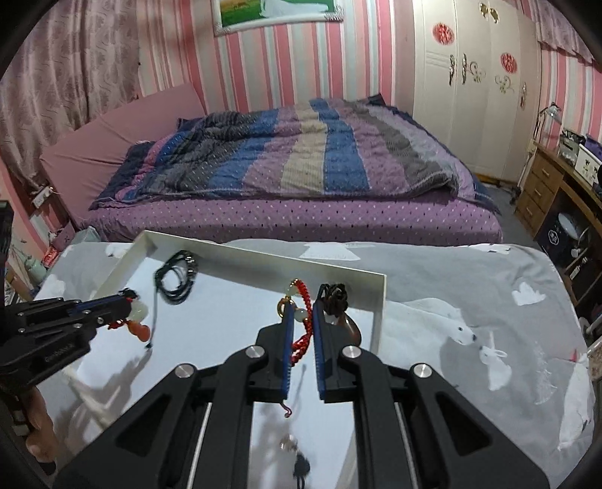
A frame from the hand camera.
1. How far into the scene is the spot at pixel (367,264), counting from the camera in mm?
About 265mm.
2. Estimate how far the spot at pixel (347,164) lies from the spot at pixel (359,215) in the physical scene. [mm]
About 257mm.
3. Report the depth value at the spot at pixel (416,116). [mm]
About 1623mm.
4. Compute the norm of the vector from the spot at pixel (416,116) to the spot at pixel (367,264). [mm]
About 2023mm.
